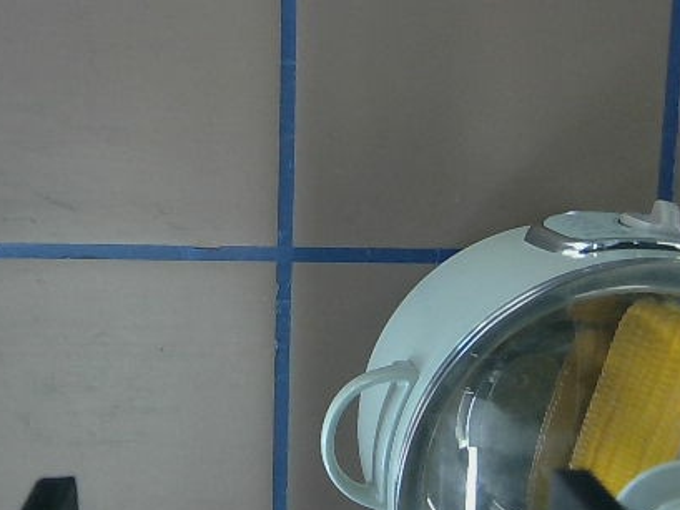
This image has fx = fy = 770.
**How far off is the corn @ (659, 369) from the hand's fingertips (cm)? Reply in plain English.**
Looks like 31.8 centimeters.

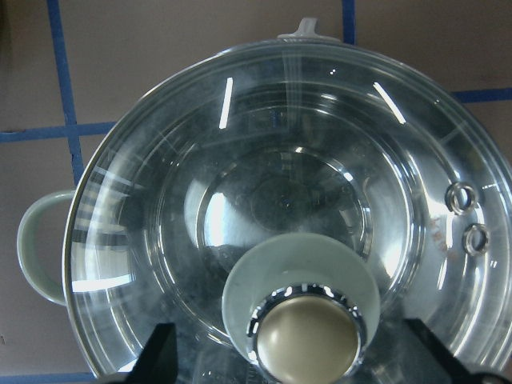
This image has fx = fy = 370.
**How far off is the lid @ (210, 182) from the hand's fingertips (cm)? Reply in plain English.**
Looks like 13.8 centimeters.

